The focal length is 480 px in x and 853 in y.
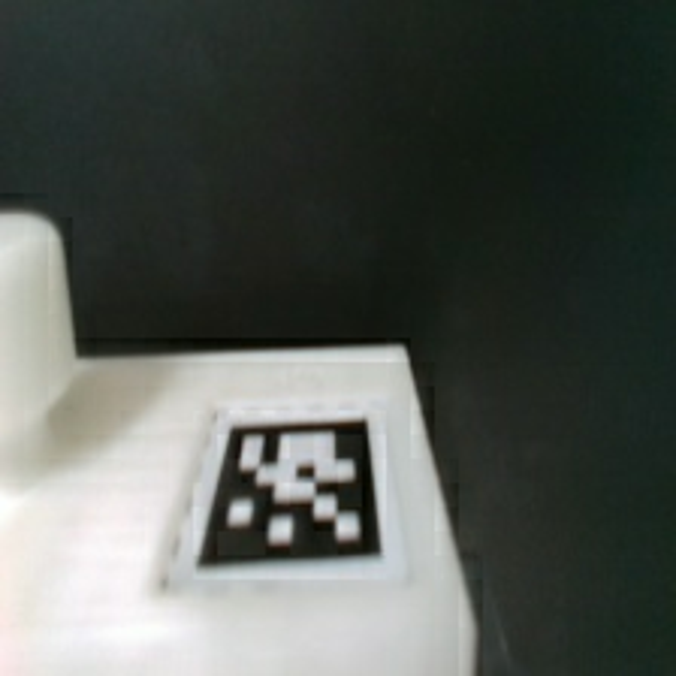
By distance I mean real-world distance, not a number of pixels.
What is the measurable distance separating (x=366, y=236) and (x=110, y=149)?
0.170ft

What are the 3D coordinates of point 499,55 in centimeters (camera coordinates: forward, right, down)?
(9.7, 3.2, -3.2)

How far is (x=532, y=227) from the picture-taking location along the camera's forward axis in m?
0.103

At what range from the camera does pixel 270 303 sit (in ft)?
0.332

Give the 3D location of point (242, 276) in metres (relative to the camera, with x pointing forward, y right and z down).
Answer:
(0.100, -0.021, -0.007)

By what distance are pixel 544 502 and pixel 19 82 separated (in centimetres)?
12.3

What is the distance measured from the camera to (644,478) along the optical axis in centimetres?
11.6

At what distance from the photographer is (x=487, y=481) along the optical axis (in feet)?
0.368

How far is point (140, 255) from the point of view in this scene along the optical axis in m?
0.097

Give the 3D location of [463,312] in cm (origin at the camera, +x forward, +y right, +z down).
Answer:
(10.5, 2.7, -0.3)

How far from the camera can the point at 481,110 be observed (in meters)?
0.099

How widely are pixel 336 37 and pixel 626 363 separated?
78mm

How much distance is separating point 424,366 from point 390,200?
0.022 meters

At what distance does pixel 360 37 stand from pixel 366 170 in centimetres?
1.5

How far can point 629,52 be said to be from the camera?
0.326 feet

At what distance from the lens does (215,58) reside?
0.093 m

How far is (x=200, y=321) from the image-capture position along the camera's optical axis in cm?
10.0

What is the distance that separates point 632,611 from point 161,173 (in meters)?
0.127

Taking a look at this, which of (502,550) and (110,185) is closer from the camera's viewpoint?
(110,185)
